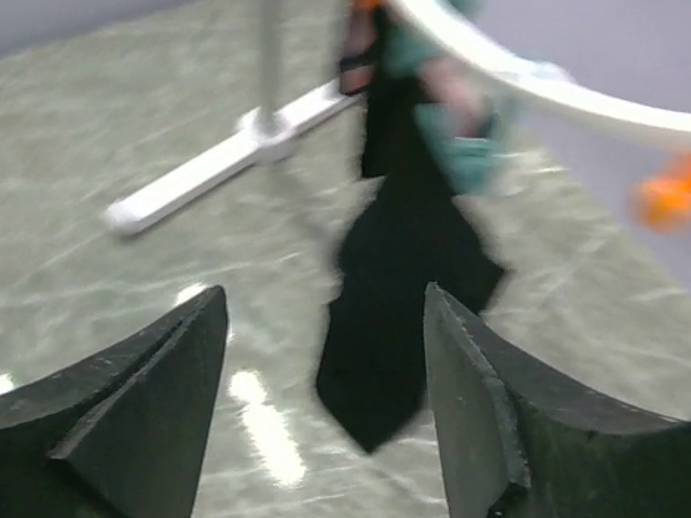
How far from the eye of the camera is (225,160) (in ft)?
1.939

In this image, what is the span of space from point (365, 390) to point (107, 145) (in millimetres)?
375

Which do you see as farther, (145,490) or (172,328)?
(172,328)

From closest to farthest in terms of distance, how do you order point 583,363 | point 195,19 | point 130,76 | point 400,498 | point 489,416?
point 489,416
point 400,498
point 583,363
point 130,76
point 195,19

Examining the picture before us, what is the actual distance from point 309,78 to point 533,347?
39.9cm

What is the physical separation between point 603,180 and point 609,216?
3.9cm

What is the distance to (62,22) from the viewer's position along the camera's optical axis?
2.290ft

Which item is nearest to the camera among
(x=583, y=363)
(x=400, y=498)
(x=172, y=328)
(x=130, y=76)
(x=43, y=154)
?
(x=172, y=328)

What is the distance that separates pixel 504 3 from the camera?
64.9 centimetres

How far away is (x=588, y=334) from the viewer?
56.0 cm

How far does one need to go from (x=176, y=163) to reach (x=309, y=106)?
15.9 cm

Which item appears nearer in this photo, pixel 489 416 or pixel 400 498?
pixel 489 416

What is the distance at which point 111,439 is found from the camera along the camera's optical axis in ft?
0.262

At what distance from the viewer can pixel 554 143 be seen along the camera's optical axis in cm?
67.0

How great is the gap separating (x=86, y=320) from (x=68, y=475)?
0.486 m

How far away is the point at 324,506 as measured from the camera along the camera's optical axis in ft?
1.507

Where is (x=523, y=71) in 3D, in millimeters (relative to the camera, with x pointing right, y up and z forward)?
(57, 60, 183)

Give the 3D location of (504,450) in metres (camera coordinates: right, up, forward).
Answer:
(0.020, -0.024, 0.073)

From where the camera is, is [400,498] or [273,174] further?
[273,174]

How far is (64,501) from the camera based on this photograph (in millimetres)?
67

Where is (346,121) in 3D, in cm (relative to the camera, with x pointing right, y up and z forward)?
(0.1, 15.8, 66.2)

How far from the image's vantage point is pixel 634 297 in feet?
1.922

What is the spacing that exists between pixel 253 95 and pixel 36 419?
0.640 metres
